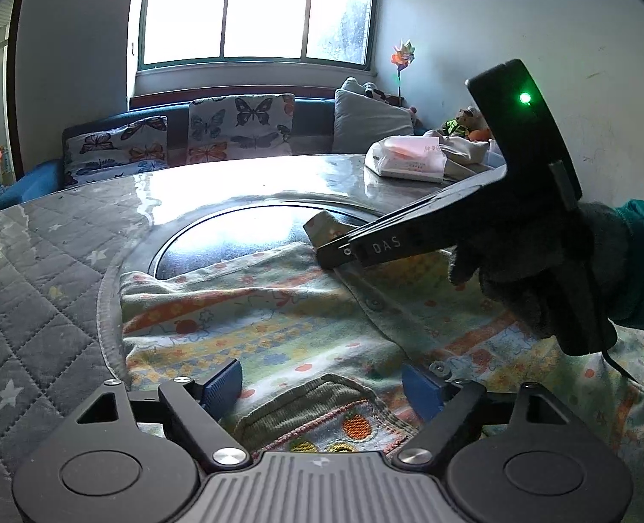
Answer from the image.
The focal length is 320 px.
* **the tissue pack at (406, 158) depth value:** 492 millimetres
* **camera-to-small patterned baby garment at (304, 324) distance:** 199 millimetres
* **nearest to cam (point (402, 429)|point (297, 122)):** point (402, 429)
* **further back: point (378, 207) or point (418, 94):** point (418, 94)
